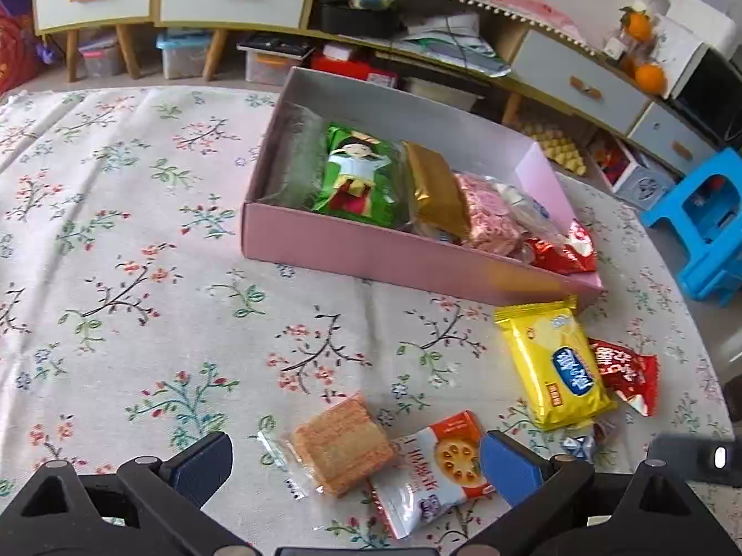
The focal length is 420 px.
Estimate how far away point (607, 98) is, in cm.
88.4
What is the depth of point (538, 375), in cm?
23.7
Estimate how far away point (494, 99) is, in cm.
109.2
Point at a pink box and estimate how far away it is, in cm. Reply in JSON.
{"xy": [387, 251], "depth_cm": 23.6}
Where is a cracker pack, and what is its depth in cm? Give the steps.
Location: (342, 451)
Edges: (285, 472), (372, 419)
Size in the image = sqrt((372 - 285)^2 + (472 - 419)^2) = 102 px
True size: about 4.8 cm
Depth = focal length * true size / size in the image = 420 * 4.8 / 102 = 19.8 cm
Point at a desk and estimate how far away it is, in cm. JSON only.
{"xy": [81, 294], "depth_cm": 20.2}
